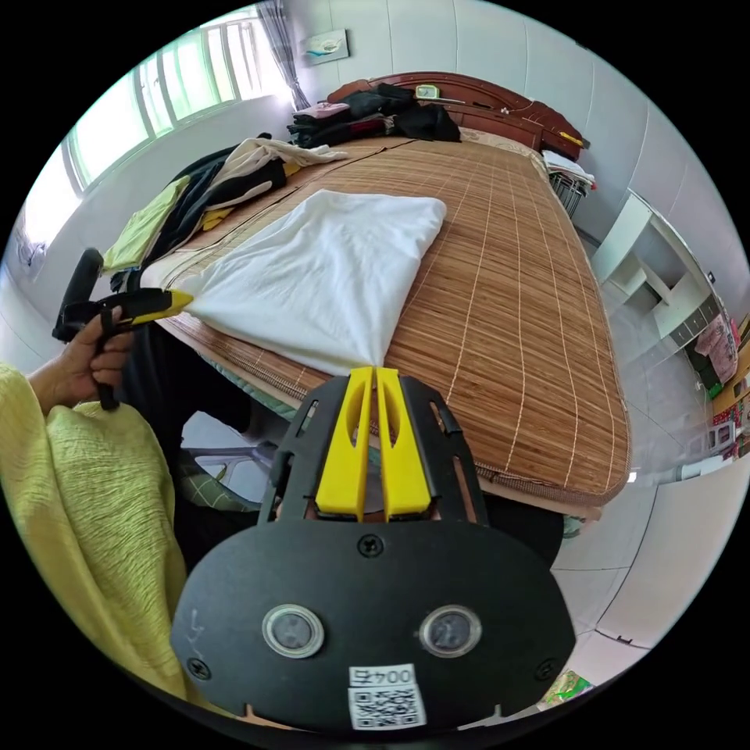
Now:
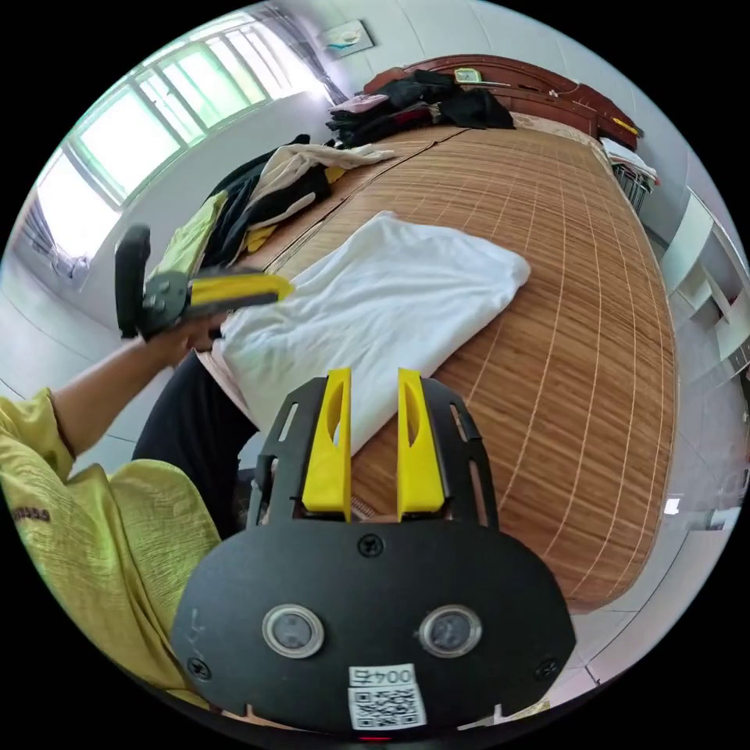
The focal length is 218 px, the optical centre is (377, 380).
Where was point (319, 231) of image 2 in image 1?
[274, 210]
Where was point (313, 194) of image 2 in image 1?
[270, 182]
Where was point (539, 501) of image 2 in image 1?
[493, 373]
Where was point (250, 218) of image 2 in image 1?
[209, 199]
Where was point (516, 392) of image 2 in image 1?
[451, 301]
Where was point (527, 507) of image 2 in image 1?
[484, 378]
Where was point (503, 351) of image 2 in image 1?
[436, 277]
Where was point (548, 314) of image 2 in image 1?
[473, 257]
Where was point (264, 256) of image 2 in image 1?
[219, 232]
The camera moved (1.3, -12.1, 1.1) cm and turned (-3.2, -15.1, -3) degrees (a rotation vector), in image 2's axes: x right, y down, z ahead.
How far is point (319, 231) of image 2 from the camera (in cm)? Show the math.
In image 1: (274, 210)
Lens distortion: too large to triangulate
Depth by eye ≈ 44.6 cm
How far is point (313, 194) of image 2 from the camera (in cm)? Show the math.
In image 1: (270, 182)
Lens distortion: too large to triangulate
Depth by eye ≈ 49.6 cm
